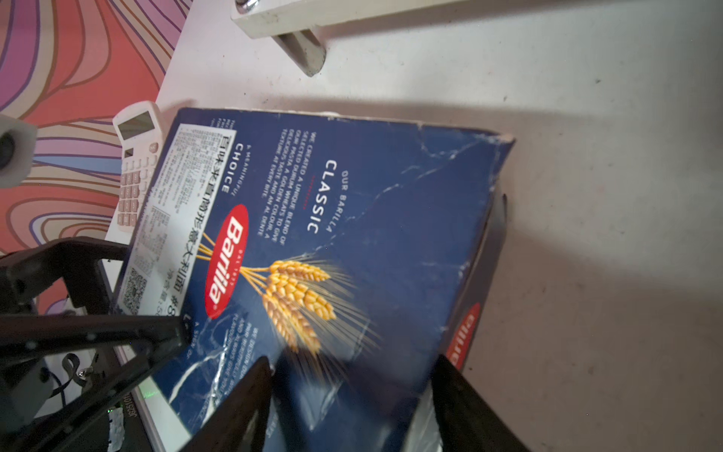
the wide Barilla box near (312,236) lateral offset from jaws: left by 16 mm
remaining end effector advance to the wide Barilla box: 28 mm
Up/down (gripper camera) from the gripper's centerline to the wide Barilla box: up
